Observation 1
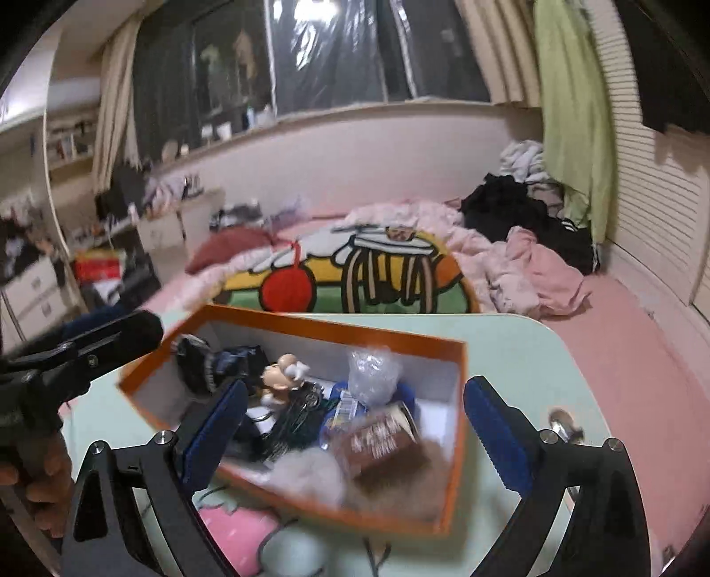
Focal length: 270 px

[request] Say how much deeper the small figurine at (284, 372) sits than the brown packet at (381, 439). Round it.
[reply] 7cm.
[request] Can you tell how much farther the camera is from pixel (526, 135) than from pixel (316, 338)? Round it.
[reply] 81cm.
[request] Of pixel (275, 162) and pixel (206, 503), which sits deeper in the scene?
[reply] Pixel (275, 162).
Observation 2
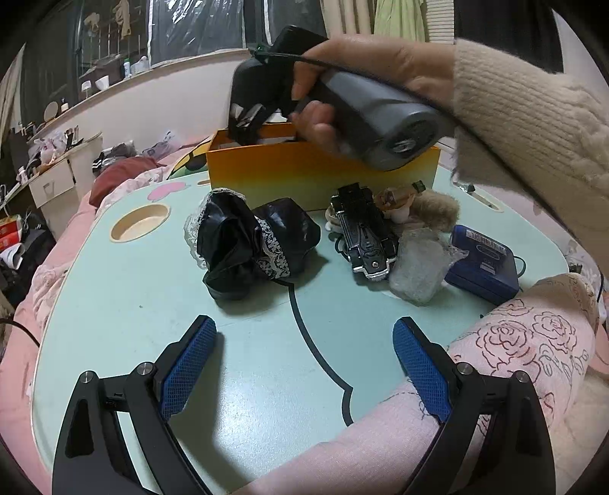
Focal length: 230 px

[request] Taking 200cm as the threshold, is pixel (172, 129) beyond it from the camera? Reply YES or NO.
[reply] NO.
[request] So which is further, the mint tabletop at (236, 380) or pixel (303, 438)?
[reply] The mint tabletop at (236, 380).
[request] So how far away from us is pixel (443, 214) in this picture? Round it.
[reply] 19cm.
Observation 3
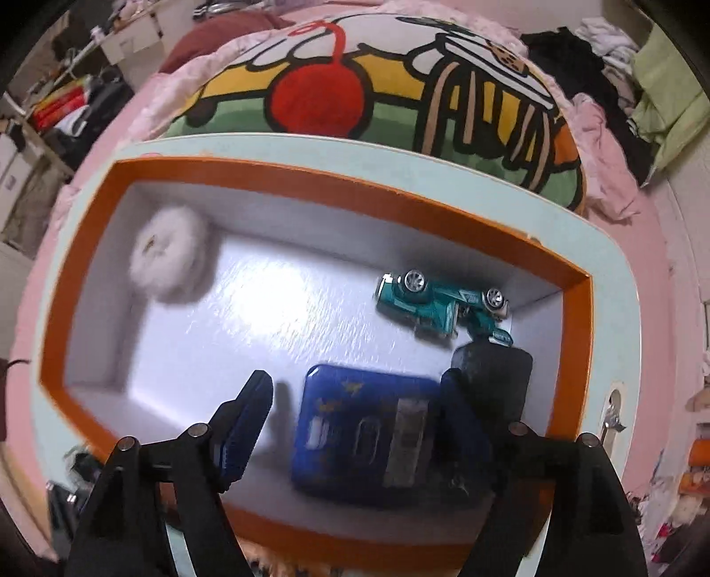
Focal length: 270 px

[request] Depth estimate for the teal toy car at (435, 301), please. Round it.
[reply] 13cm.
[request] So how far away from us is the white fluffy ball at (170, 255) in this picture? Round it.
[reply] 12cm.
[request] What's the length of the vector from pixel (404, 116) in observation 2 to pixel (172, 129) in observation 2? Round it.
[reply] 143cm.
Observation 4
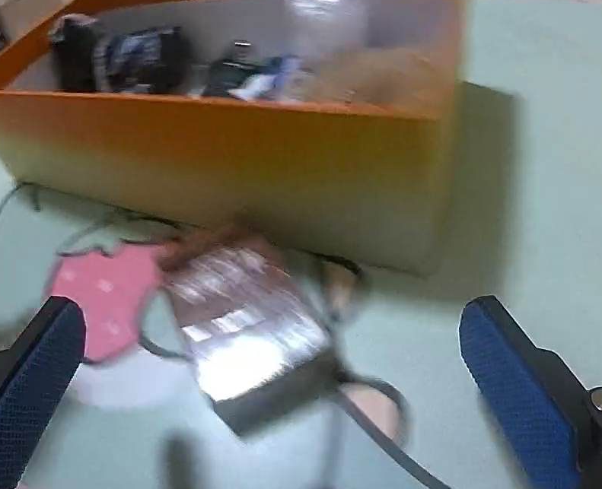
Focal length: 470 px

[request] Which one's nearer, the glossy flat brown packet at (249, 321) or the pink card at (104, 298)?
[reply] The glossy flat brown packet.
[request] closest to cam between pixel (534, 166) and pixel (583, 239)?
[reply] Pixel (583, 239).
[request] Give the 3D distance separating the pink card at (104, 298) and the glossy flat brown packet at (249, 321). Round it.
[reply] 7cm.
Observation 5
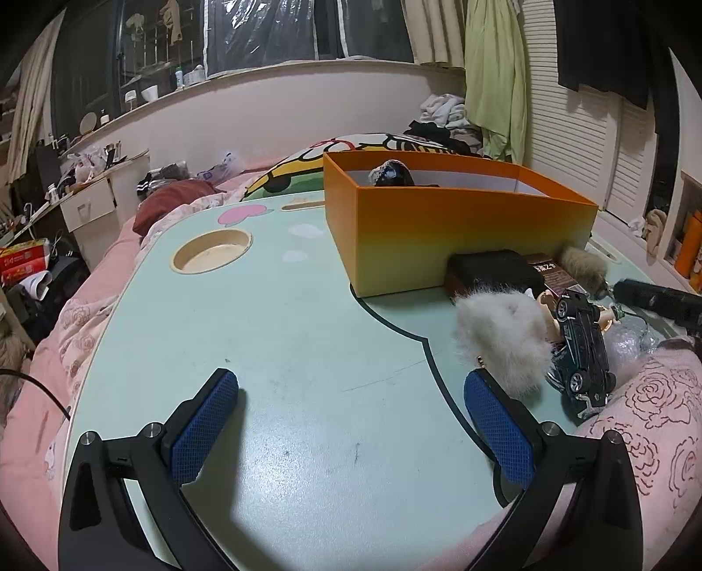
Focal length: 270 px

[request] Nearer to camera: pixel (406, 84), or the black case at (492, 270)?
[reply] The black case at (492, 270).
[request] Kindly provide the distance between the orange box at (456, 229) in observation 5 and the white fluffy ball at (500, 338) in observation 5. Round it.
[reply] 7cm.
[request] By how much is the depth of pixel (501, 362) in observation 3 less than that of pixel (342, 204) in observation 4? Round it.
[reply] 3cm.
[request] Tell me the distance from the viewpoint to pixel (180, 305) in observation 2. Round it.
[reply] 13cm.
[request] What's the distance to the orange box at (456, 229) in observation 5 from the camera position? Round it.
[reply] 15cm.
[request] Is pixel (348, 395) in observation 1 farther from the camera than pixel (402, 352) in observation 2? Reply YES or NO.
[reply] YES.
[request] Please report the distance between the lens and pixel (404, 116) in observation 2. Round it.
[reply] 9cm.
